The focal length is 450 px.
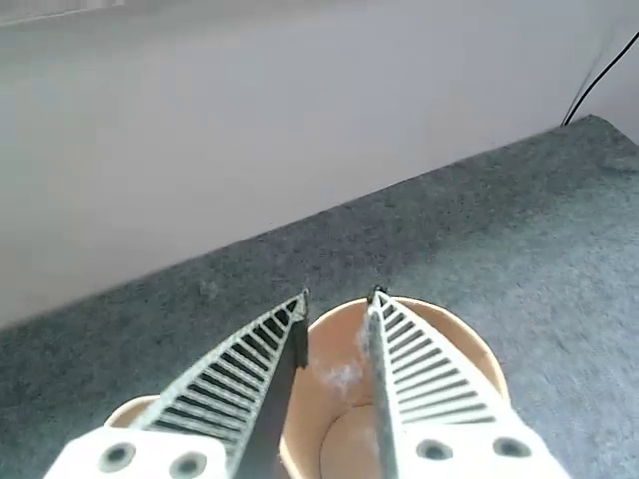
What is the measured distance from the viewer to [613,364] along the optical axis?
0.366m

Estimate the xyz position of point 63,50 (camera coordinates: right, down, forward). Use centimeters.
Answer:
(-15.4, -11.3, 27.2)

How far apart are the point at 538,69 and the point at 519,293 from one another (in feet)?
0.839

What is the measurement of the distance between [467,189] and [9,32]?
431 millimetres

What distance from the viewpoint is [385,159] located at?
476mm

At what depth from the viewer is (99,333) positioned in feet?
1.259

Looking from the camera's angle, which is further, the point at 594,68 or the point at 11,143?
the point at 594,68

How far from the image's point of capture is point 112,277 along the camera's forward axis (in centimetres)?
41.0

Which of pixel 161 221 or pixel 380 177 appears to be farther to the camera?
pixel 380 177

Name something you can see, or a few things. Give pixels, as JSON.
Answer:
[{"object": "cup", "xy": [450, 337]}]

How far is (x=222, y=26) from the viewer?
0.307 m

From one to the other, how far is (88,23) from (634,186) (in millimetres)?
555

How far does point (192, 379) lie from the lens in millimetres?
96

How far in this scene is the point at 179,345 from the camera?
14.84 inches

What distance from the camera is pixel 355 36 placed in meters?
0.361

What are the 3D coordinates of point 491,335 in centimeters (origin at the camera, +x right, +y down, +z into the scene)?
(14.7, 8.2, 38.4)

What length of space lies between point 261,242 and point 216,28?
0.683 feet

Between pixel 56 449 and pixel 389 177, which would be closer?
pixel 56 449
